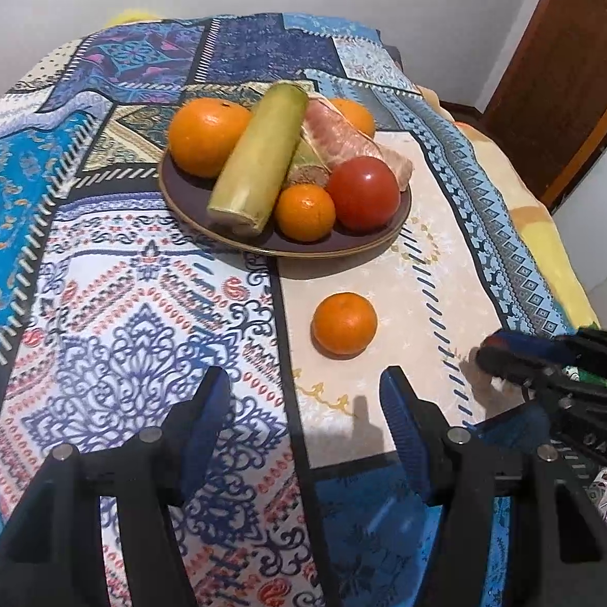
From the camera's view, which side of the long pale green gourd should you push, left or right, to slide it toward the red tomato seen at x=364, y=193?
left

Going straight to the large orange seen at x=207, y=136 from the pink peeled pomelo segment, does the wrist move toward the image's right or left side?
left

